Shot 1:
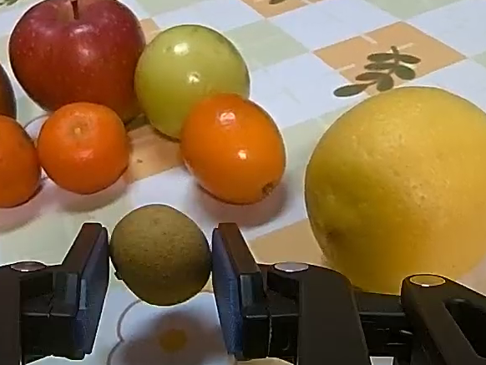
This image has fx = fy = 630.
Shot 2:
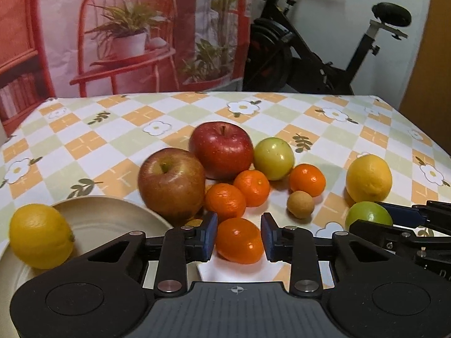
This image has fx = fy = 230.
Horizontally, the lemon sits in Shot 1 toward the right.
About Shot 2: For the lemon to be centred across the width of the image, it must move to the left.
